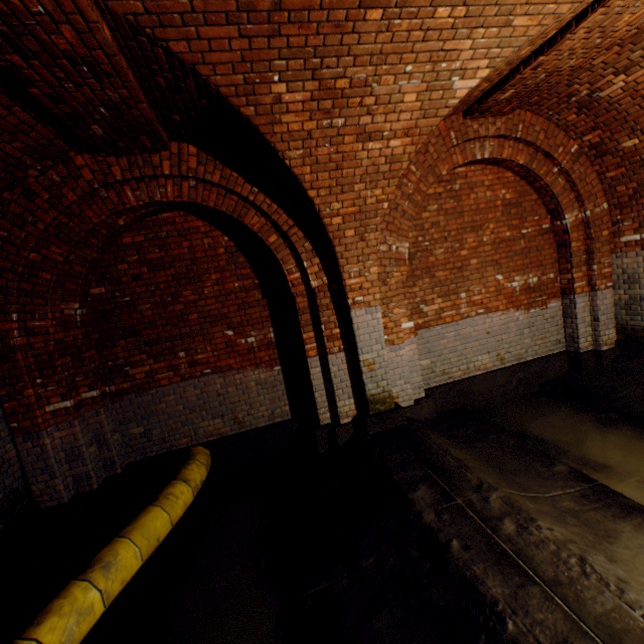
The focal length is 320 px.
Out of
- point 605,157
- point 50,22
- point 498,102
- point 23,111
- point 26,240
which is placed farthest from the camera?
point 605,157

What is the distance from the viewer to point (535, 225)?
5.86 meters

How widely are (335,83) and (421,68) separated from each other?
881 mm

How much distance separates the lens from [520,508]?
2875 mm

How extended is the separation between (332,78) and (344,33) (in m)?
0.37

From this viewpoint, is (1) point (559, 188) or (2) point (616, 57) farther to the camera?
(1) point (559, 188)

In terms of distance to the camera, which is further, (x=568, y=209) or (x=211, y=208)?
(x=568, y=209)

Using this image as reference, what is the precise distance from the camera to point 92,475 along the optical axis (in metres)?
4.40

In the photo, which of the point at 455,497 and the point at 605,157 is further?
the point at 605,157

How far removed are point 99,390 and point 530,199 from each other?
774cm

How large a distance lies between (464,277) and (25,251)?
631cm

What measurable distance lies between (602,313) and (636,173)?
2302mm

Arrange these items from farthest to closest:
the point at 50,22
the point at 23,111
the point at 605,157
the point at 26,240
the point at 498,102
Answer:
the point at 605,157 → the point at 498,102 → the point at 26,240 → the point at 23,111 → the point at 50,22

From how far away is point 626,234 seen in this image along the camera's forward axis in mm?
5426

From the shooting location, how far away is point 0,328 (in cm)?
387

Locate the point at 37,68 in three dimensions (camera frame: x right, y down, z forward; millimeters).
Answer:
(-2133, -1899, 2416)

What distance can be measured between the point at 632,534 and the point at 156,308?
5978mm

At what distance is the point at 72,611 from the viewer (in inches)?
101

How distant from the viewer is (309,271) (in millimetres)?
4613

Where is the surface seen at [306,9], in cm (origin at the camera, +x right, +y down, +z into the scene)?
(-12, -238, 245)

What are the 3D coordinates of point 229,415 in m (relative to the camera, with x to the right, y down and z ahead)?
(-1.51, 1.53, 5.29)

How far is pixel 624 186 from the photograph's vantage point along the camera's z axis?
5.20 m

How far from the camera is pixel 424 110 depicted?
11.8 ft
